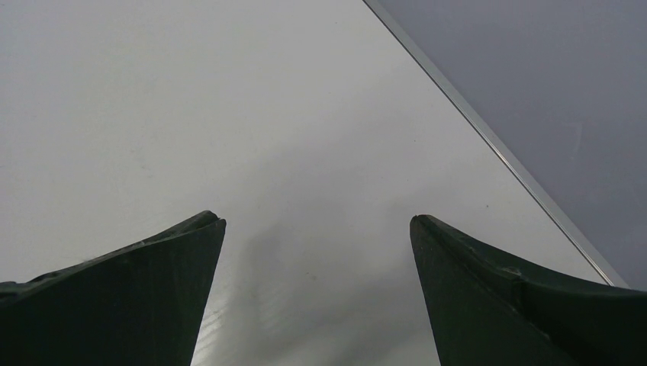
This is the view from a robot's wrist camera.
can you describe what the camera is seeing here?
two dark gripper fingers reach in from the lower left and lower right over a plain, pale surface. a grey strip runs diagonally along the surface's edge, with a flat bluish-grey area beyond it in the upper right. nothing is held between the fingers.
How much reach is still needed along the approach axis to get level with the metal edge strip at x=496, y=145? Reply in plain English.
3.7 in ahead.
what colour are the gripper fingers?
they're a very dark, nearly black colour.
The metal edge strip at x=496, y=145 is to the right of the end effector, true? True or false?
true
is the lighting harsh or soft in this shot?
it's fairly soft and dim, with blurry shadows on the pale surface.
